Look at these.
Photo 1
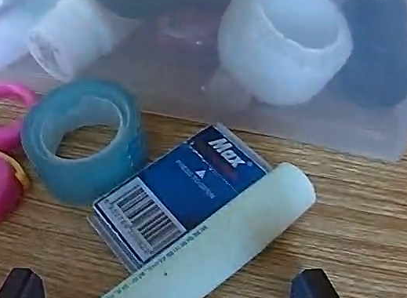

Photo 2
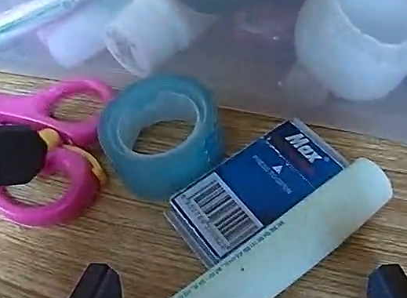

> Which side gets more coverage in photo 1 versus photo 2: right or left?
Right.
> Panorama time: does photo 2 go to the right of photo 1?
No.
